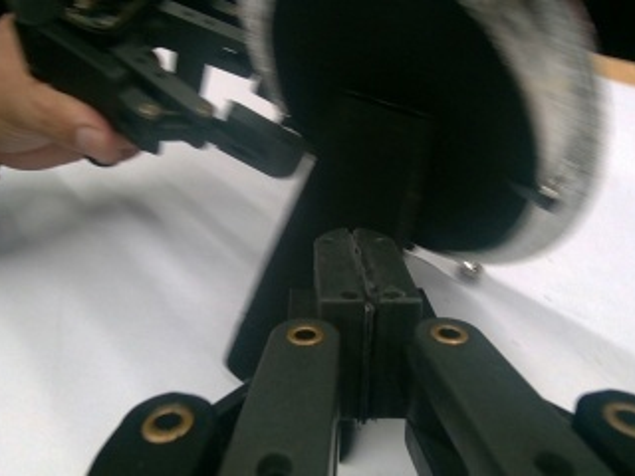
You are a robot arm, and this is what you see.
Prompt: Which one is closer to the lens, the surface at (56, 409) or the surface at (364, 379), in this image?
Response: The surface at (364, 379).

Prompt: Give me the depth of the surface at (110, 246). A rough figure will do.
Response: 26 centimetres.

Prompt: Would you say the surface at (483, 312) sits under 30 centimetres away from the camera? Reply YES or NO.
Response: YES.

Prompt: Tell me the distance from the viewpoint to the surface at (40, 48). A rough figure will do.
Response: 18 centimetres.

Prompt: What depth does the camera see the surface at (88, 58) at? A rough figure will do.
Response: 18 centimetres.

